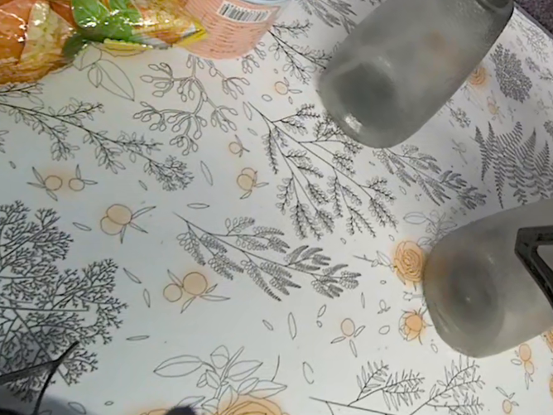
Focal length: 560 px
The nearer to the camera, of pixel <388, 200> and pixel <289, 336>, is pixel <289, 336>.
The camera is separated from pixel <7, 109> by 30.7 centimeters.
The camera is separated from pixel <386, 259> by 37.1 centimeters.
